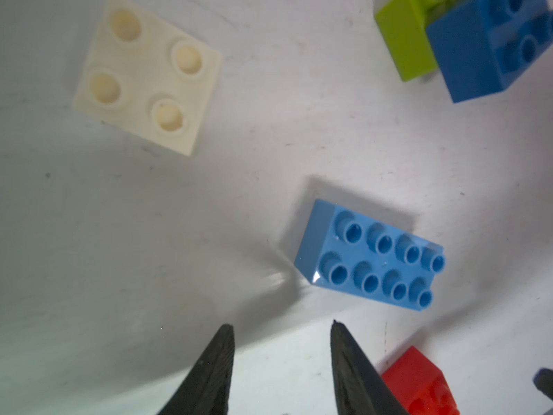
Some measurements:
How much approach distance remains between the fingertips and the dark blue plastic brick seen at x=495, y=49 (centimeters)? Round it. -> 3 cm
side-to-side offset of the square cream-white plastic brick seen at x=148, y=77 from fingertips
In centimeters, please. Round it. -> left by 4 cm
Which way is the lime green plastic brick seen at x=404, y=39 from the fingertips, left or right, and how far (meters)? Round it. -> right by 0.05 m
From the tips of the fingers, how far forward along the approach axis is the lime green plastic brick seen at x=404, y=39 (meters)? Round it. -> 0.06 m
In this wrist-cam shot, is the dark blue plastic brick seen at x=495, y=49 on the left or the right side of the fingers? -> right
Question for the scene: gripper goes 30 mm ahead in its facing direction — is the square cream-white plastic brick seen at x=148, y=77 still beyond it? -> nope
